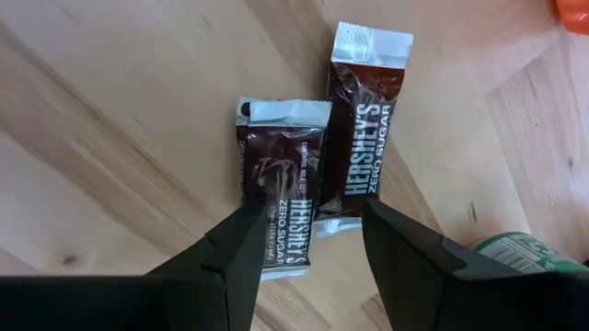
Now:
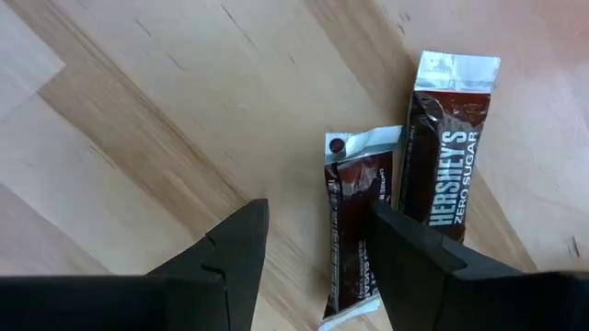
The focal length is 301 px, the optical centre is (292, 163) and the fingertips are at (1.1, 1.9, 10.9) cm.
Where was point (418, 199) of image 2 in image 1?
[333, 169]
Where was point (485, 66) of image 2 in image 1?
[399, 42]
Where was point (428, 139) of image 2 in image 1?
[344, 110]
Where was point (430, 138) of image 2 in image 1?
[346, 110]
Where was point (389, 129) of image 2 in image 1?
[313, 103]
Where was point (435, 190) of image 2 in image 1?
[350, 161]
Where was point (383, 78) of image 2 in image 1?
[302, 47]
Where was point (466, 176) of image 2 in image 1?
[379, 148]
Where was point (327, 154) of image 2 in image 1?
[238, 116]
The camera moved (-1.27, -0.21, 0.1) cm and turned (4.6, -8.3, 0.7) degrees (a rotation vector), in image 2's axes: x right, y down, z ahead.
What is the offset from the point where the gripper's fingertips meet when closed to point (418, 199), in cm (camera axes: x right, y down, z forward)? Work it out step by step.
In image 1: (333, 169)
Lens distortion: small
With the camera's turn undone = (333, 169) rotated by (-4.6, 8.3, -0.7) degrees = (379, 193)
Parallax in x = 379 - 418 = -39 px
Pixels from centre = 379 - 292 = 87 px
Depth = (focal length * move right - pixels from centre * move ahead) / parallax = (301 * (-1.27) - 87 * 0.1) / (-39) = (-382.27 - 8.7) / (-39) = -390.97 / (-39) = 10.0 cm
Right of the camera = (x - centre x) * depth / focal length = (418 - 292) * 10.0 / 301 = 4.2 cm
Down from the camera = (y - centre y) * depth / focal length = (199 - 163) * 10.0 / 301 = 1.2 cm
From the fingertips = (right, down, depth) - fingertips = (4.2, 1.2, 10.0) - (1.1, 1.9, 10.9) = (3.1, -0.7, -0.9) cm
Between the fingers? maybe
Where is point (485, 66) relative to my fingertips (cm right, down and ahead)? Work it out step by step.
In image 1: (399, 42)
Lens distortion: small
With the camera's turn undone = (399, 42) rotated by (-4.6, 8.3, -0.7) degrees = (446, 61)
Parallax in x = 446 - 485 = -39 px
Pixels from centre = 446 - 292 = 154 px
Depth = (focal length * move right - pixels from centre * move ahead) / parallax = (301 * (-1.27) - 154 * 0.1) / (-39) = (-382.27 - 15.4) / (-39) = -397.67 / (-39) = 10.2 cm
Right of the camera = (x - centre x) * depth / focal length = (485 - 292) * 10.2 / 301 = 6.5 cm
Down from the camera = (y - centre y) * depth / focal length = (66 - 163) * 10.2 / 301 = -3.3 cm
From the fingertips = (right, down, depth) - fingertips = (6.5, -3.3, 10.2) - (1.1, 1.9, 10.9) = (5.4, -5.2, -0.7) cm
Between the fingers? no
